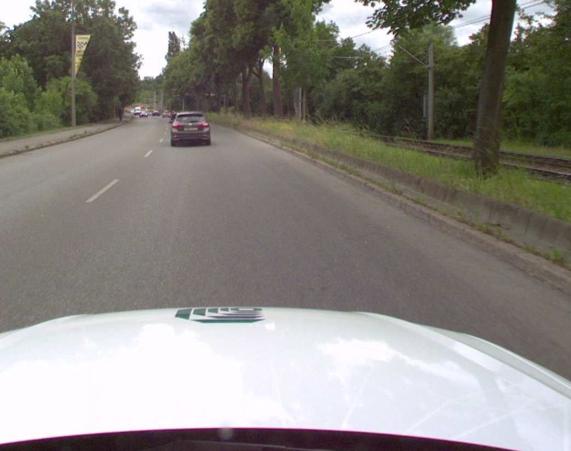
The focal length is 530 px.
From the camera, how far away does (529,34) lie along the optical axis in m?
35.9

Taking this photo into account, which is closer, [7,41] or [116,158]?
[116,158]

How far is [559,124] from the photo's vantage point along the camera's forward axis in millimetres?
30027

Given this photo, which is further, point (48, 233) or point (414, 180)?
point (414, 180)

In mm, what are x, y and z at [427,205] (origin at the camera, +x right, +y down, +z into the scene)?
(1950, -321, 7955)

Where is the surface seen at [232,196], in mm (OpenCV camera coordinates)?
(-975, -501, 9388)

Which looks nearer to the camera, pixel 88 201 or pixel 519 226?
pixel 519 226

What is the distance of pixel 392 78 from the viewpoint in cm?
4799

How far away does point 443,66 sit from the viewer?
40.9 meters

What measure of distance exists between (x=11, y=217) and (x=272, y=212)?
3.86 meters

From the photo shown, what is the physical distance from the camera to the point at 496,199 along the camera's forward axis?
22.6ft

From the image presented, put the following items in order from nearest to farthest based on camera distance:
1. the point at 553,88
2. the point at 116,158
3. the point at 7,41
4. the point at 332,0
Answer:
the point at 116,158 < the point at 553,88 < the point at 332,0 < the point at 7,41

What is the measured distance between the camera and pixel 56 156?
703 inches

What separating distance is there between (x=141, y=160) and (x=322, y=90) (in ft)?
177

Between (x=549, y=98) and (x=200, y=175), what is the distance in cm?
2445

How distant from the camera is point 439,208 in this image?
760 cm

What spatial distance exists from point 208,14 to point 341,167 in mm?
26910

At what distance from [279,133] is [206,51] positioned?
18974 millimetres

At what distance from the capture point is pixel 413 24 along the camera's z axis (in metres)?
12.7

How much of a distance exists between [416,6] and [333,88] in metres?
50.8

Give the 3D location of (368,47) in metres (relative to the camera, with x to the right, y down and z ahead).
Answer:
(10.57, -22.56, 67.59)

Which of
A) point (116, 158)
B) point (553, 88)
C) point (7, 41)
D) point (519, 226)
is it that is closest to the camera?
point (519, 226)

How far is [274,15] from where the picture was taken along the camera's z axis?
31.3m
